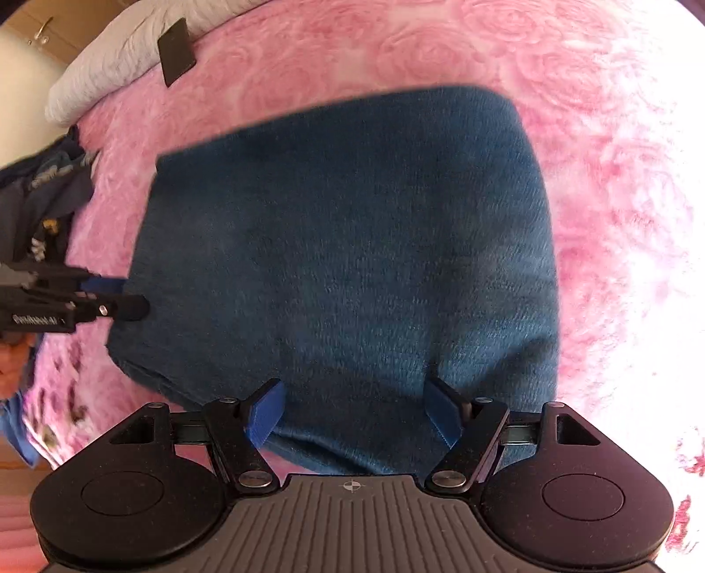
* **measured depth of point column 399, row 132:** 6.1 inches
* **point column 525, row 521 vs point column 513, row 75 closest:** point column 525, row 521
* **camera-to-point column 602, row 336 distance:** 5.5 inches
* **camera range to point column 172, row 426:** 2.9 inches
